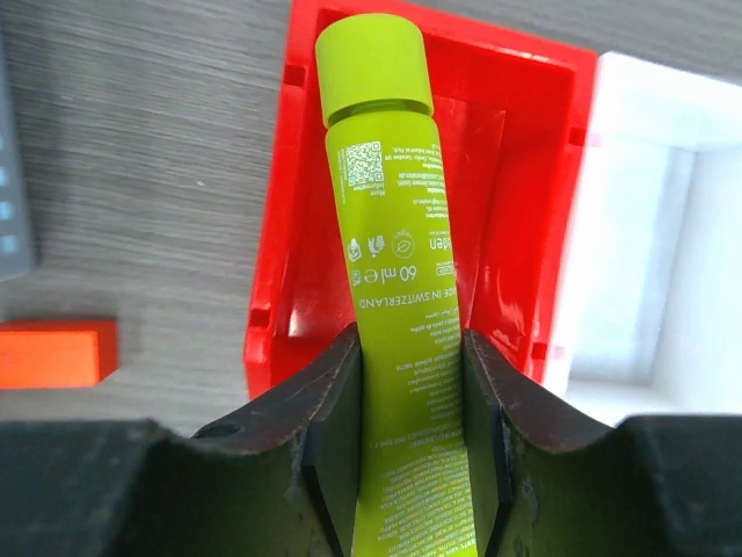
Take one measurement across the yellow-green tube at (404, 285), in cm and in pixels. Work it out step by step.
Physical size ≈ 2.5 cm
Endpoints: (351, 290), (454, 282)
Size in the image = √((454 − 351)² + (290 − 282)²) = 103 px
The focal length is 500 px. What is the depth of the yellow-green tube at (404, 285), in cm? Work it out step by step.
Depth = focal length × physical size ÷ size in the image = 500 × 2.5 ÷ 103 = 12.1 cm
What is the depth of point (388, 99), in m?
0.117
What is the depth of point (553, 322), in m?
0.208
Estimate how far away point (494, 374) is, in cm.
10.4
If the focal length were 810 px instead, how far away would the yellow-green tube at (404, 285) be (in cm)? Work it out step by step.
Depth = focal length × physical size ÷ size in the image = 810 × 2.5 ÷ 103 = 19.7 cm
